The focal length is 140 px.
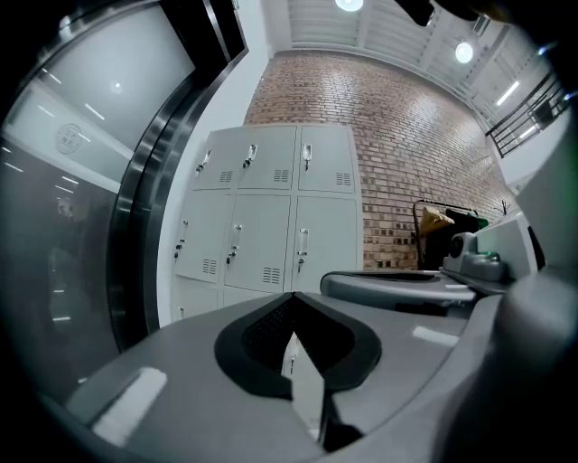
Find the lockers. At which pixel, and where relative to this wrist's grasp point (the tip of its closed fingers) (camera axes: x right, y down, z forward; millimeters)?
(261, 217), offset (-131, -108, 474)

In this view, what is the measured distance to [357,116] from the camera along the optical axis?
1.142 metres

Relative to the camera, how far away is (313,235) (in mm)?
554

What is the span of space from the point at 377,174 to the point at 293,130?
0.823 metres

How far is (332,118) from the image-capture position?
1.147 meters

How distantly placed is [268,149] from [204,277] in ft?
2.307

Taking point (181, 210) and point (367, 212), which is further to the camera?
point (367, 212)

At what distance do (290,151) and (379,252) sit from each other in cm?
92.3

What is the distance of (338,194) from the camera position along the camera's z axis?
0.578m

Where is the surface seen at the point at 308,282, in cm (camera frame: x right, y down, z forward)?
(7.5, 21.0, 52.1)

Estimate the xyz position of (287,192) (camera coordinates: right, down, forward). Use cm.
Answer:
(-0.9, -17.0, 59.6)

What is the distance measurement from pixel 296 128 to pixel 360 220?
60.0 centimetres

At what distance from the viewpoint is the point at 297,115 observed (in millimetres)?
1181

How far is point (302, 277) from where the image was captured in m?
0.527

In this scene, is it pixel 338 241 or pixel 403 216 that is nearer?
pixel 338 241

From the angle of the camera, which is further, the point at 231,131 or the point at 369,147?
the point at 369,147

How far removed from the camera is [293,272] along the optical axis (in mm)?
533

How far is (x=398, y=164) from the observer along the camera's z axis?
3.354ft
